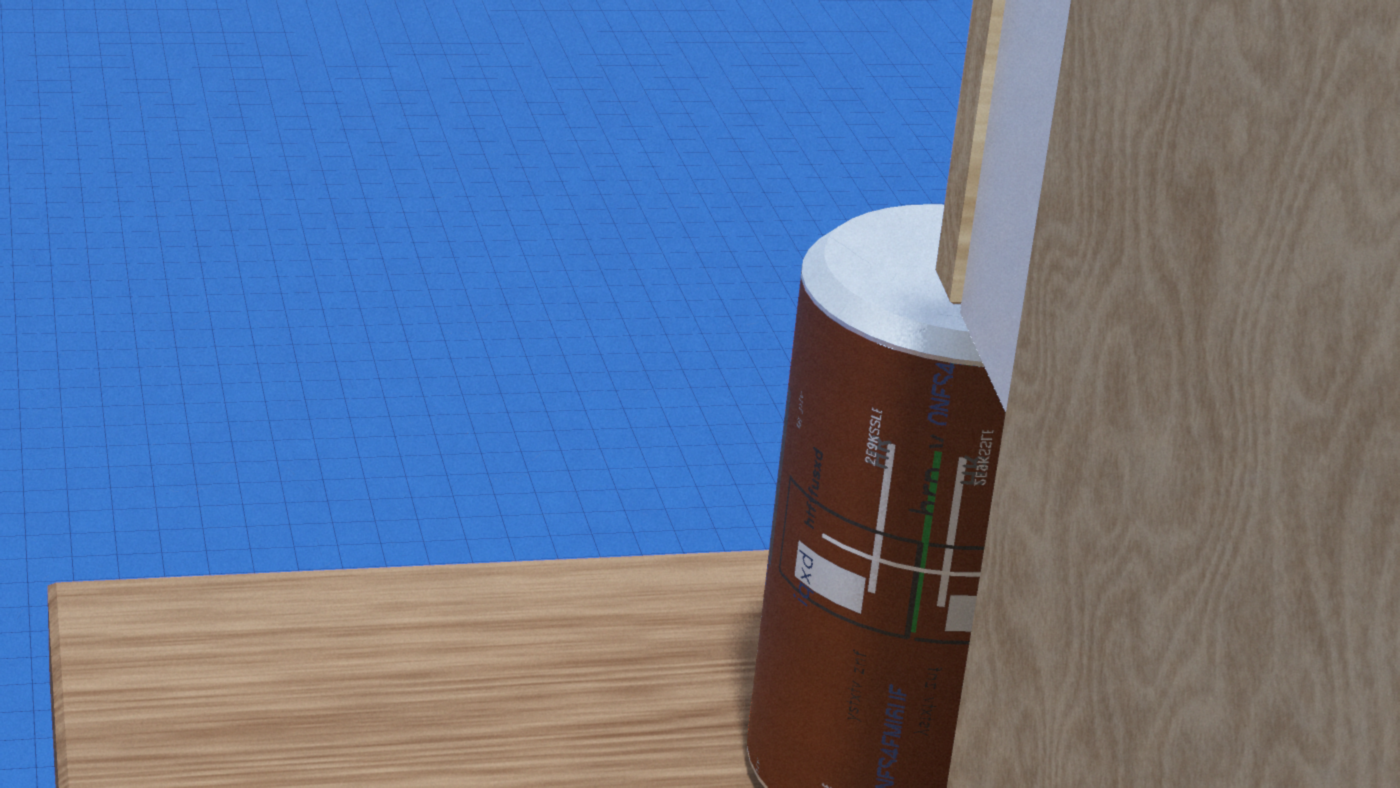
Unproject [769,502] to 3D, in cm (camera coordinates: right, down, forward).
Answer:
(5.6, 8.8, 231.3)

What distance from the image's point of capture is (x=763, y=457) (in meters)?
2.377

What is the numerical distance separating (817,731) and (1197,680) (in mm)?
283

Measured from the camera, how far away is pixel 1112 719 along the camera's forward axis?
33.7cm

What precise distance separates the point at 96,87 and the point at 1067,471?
2683 millimetres

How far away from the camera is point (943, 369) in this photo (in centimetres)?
53.9

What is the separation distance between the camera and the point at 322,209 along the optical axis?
2726mm

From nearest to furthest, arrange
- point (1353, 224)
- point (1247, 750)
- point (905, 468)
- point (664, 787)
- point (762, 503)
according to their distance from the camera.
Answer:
1. point (1353, 224)
2. point (1247, 750)
3. point (905, 468)
4. point (664, 787)
5. point (762, 503)

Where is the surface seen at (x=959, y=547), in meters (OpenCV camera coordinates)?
(0.050, 0.030, 0.557)

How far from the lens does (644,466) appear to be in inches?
92.39

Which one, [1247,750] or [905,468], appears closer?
[1247,750]

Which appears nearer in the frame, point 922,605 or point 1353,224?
point 1353,224

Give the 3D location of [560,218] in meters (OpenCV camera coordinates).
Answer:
(-0.134, -0.169, 2.756)

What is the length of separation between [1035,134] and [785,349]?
6.964 ft

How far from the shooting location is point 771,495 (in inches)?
91.46

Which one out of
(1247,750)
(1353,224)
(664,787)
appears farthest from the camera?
(664,787)

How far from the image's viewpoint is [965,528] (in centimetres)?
55.5

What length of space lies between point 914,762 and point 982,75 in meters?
0.177

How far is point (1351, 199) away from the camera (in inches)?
10.48

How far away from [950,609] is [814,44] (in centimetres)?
269.6

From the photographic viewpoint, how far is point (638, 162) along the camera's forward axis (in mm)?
2890

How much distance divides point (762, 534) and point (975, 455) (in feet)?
5.655
